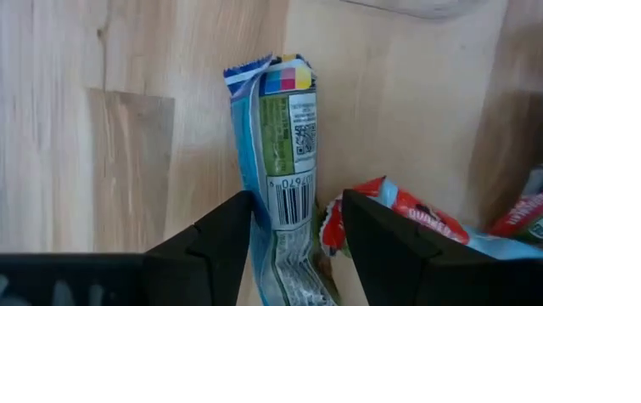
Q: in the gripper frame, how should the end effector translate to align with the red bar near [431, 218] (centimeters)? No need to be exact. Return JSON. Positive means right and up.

{"right_cm": 5, "up_cm": 0}

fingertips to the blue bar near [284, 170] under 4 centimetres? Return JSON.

{"answer": true}

